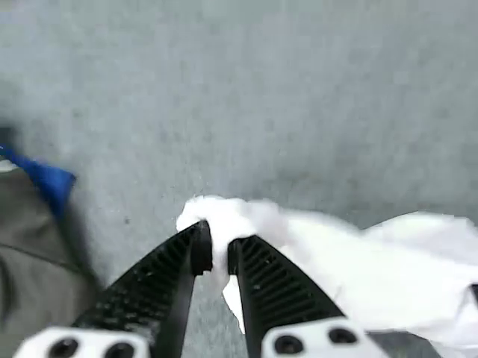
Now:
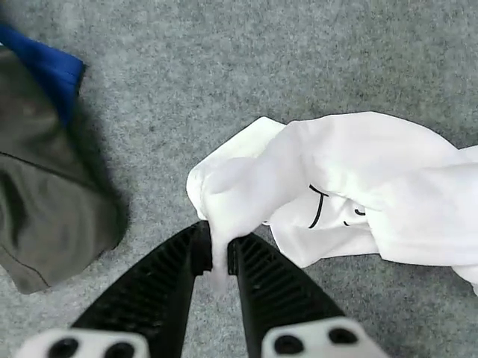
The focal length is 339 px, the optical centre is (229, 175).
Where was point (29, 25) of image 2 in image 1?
[34, 151]
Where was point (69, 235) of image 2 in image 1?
[52, 313]
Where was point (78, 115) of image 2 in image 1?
[67, 215]
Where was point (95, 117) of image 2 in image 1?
[81, 215]
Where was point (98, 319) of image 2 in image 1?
on the gripper
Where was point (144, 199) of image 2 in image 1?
hidden
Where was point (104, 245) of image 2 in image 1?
hidden
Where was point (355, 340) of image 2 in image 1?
on the gripper
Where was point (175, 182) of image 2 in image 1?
hidden
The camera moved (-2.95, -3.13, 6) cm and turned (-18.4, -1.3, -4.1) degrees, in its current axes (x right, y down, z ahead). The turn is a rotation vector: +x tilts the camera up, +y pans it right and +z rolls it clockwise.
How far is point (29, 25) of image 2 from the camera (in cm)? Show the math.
Match in image 1: (34, 151)
Lens distortion: small
Without the rotation = (34, 151) rotated by (18.4, 1.3, 4.1) degrees = (34, 21)
Shift in x = 34 − 29 = 5 px, too small to triangulate
Depth ≈ 25.4 cm
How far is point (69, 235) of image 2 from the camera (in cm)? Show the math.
Match in image 1: (52, 313)
Lens distortion: small
Without the rotation = (52, 313) rotated by (18.4, 1.3, 4.1) degrees = (68, 185)
Shift in y = 185 − 235 = -50 px
Pixels from centre = 185 − 175 = 10 px
Depth = (focal length × move down − pixels from centre × move ahead) / shift = (339 × (-3.13) − 10 × 6) / (-50) = (-1061.07 − 60) / (-50) = -1121.07 / (-50) = 22.4 cm
